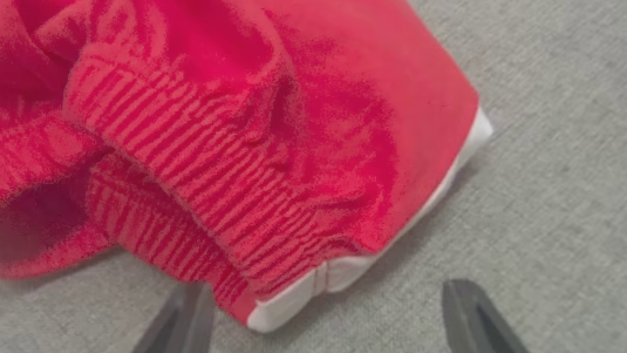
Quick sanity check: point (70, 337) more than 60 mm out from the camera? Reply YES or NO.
YES.

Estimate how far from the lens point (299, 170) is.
Around 118 mm.

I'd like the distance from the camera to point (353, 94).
Around 123 mm.

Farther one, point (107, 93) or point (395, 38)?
Point (395, 38).

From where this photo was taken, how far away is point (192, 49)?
Around 118 mm.

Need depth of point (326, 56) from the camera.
Around 124 mm.

